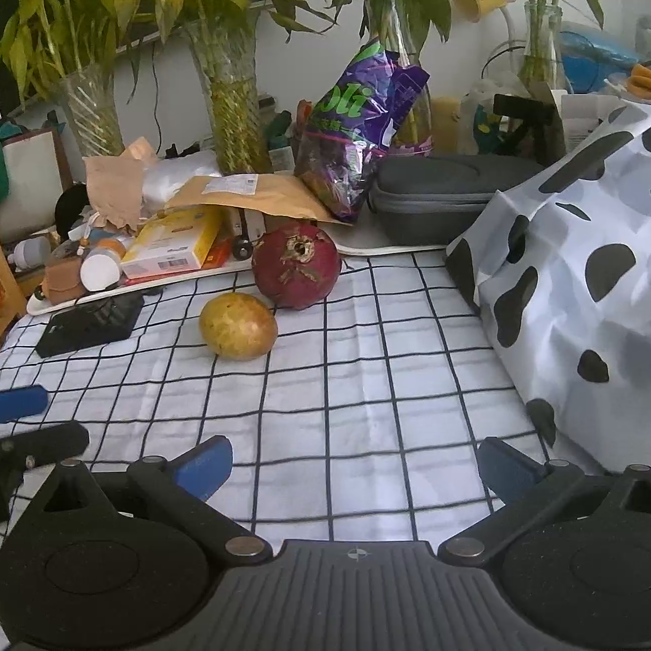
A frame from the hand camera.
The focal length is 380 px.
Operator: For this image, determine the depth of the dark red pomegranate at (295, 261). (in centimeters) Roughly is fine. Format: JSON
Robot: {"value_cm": 29}
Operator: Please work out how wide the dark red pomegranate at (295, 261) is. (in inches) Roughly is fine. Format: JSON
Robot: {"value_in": 3}
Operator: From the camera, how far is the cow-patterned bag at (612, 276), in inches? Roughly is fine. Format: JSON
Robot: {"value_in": 9}
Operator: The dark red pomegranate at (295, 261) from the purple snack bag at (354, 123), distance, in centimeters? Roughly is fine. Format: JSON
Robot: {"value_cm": 19}
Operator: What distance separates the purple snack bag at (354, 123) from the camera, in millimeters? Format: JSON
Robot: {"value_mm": 351}
